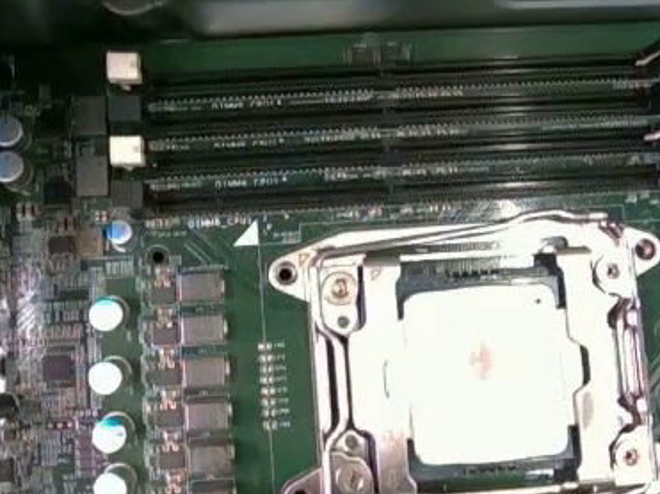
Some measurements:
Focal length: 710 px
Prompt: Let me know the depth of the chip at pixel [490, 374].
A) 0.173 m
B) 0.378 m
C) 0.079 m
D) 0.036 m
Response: A

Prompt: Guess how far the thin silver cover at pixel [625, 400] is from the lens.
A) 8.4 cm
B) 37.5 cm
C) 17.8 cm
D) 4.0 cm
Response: C

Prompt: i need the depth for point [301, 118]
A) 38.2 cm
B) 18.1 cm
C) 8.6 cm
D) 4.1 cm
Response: B

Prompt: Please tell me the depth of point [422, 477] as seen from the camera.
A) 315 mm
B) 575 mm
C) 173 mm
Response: C

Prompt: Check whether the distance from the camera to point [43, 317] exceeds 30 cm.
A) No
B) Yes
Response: A

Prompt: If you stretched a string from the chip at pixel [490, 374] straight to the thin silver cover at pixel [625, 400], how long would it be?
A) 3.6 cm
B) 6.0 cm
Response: A

